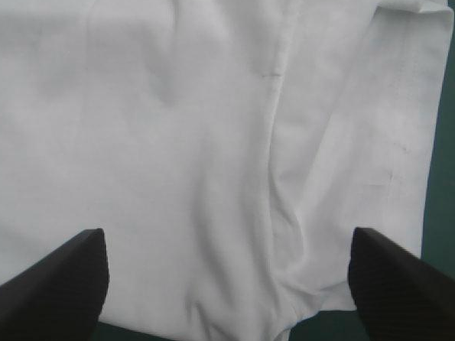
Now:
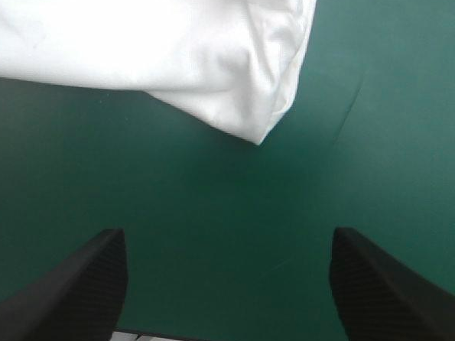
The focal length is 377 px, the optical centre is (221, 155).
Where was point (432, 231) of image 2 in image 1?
out of view
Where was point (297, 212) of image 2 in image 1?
out of view
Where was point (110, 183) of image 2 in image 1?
out of view
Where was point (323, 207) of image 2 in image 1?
out of view
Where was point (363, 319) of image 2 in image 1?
on the gripper
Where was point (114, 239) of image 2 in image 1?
on the gripper
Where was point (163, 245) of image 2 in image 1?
out of view
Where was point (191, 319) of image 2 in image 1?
out of view
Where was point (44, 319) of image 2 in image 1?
on the gripper
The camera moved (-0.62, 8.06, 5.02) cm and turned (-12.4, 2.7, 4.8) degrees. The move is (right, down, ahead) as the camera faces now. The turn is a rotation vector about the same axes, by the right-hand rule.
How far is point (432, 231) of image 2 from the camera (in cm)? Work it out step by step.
Match in image 1: out of view, so can't triangulate
Depth ≈ 18.8 cm
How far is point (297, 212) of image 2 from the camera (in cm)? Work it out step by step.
Match in image 1: out of view, so can't triangulate
Depth ≈ 19.2 cm
